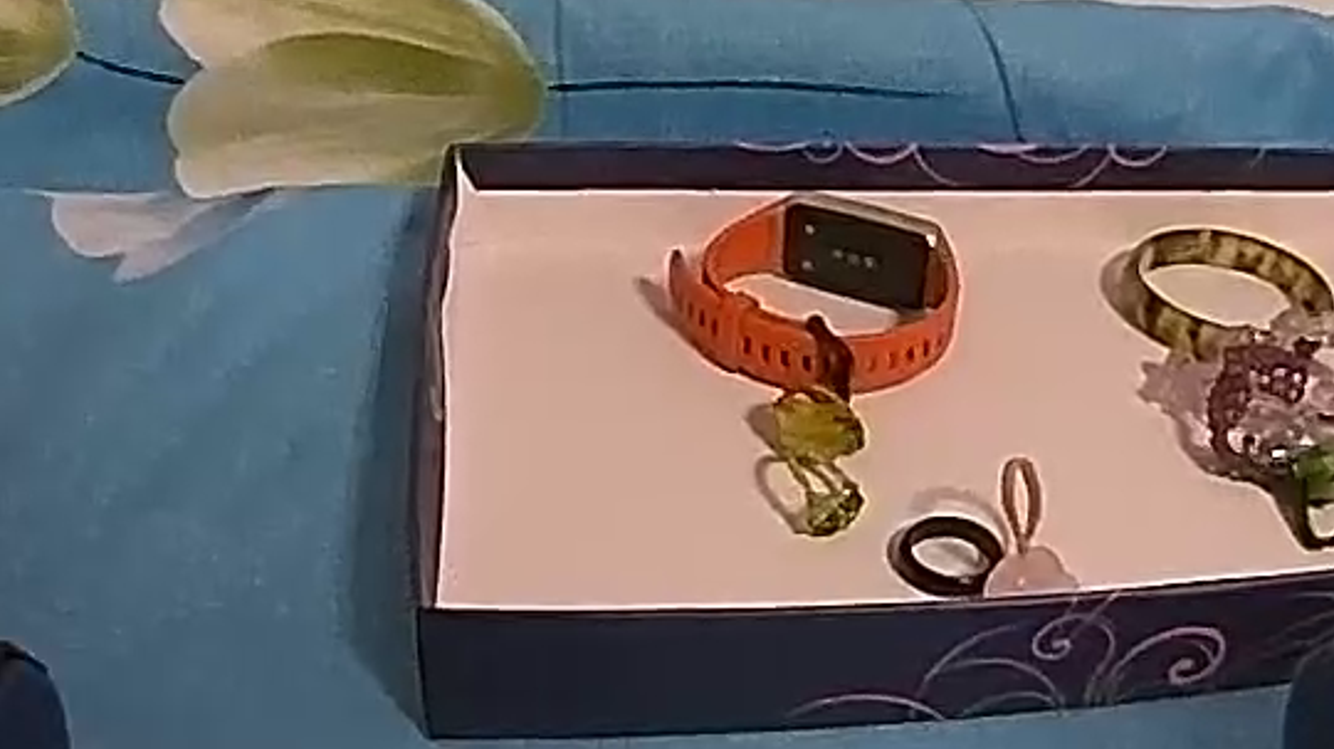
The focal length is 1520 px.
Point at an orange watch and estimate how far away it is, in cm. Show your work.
Pixel: (828, 245)
Edges: (669, 281), (956, 313)
Apparent span = √((956 − 669)² + (313 − 281)²) = 289 px
True span ≈ 7.6 cm
Depth = focal length × true span / apparent span = 1520 × 7.6 / 289 = 40.0 cm
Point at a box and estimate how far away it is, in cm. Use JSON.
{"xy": [608, 569], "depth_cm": 30.6}
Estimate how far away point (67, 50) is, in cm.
46.9
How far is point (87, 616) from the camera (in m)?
0.28
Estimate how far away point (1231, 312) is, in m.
0.41
